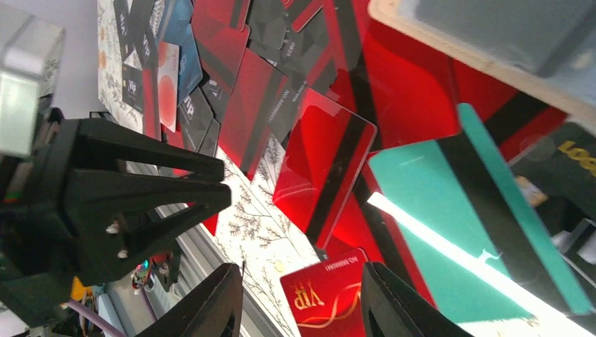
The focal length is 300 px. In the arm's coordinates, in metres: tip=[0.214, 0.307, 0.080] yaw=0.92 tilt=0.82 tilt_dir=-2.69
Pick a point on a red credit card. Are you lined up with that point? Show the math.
Red credit card: at (332, 136)
Where the gripper would land, going straight down: (410, 229)
Offset right in the picture ≈ -0.045 m
Offset up in the picture ≈ 0.045 m
Picture right, in the arm's axes = (cos(yaw), sin(yaw)) = (cos(0.92), sin(0.92)) = (0.606, 0.796)
Picture up, in the arm's axes = (-sin(yaw), cos(yaw)) = (-0.796, 0.606)
Move = offset right × picture right + offset up × picture up = -0.045 × (0.606, 0.796) + 0.045 × (-0.796, 0.606) = (-0.063, -0.009) m
New position = tip + move = (0.214, 0.307) + (-0.063, -0.009) = (0.151, 0.298) m
Distance to move = √((-0.063)² + (-0.009)²) = 0.064 m
Lined up (within 0.02 m)? 0.064 ≥ 0.02, so no
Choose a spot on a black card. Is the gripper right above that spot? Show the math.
Black card: at (133, 97)
Where the gripper would land, going straight down: (410, 229)
Offset right in the picture ≈ -0.389 m
Offset up in the picture ≈ 0.105 m
Picture right, in the arm's axes = (cos(yaw), sin(yaw)) = (cos(0.92), sin(0.92)) = (0.606, 0.796)
Picture up, in the arm's axes = (-sin(yaw), cos(yaw)) = (-0.796, 0.606)
Move = offset right × picture right + offset up × picture up = -0.389 × (0.606, 0.796) + 0.105 × (-0.796, 0.606) = (-0.319, -0.246) m
New position = tip + move = (0.214, 0.307) + (-0.319, -0.246) = (-0.105, 0.061) m
Distance to move = √((-0.319)² + (-0.246)²) = 0.403 m
Lined up (within 0.02 m)? 0.403 ≥ 0.02, so no
